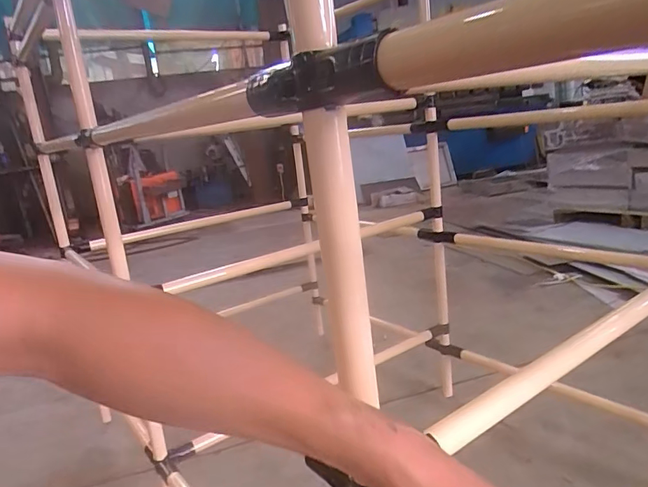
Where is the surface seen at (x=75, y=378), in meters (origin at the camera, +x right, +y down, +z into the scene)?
(-0.143, 0.078, 0.278)

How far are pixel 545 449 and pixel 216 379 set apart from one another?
3.833 ft

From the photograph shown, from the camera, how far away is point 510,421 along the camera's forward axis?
1.250m

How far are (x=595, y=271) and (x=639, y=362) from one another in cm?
78.9

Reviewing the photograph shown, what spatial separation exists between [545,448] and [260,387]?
1155mm

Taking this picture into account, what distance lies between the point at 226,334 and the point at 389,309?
2.043 meters

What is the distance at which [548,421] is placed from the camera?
1225 mm

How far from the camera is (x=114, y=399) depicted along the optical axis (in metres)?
0.289

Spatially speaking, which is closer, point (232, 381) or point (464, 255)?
point (232, 381)

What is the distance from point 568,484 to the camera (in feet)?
3.626

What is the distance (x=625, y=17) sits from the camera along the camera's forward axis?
0.772 meters

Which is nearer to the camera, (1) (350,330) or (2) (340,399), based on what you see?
(2) (340,399)

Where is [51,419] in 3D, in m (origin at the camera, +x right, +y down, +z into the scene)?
(-0.850, 0.547, 1.506)

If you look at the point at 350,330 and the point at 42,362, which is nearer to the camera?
the point at 42,362

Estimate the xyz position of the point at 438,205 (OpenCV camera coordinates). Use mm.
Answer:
(316, -104, 1326)

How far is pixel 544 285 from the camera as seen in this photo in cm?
217.0

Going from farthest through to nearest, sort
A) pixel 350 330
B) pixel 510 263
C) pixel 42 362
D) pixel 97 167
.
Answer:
pixel 510 263
pixel 97 167
pixel 350 330
pixel 42 362

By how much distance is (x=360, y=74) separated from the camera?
25.7 cm

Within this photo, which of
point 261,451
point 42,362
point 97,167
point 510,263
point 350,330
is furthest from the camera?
point 510,263

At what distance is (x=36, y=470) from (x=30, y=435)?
0.141 meters

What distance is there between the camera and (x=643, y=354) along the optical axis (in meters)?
1.516

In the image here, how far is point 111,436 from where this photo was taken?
1459mm

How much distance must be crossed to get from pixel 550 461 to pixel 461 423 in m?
0.931
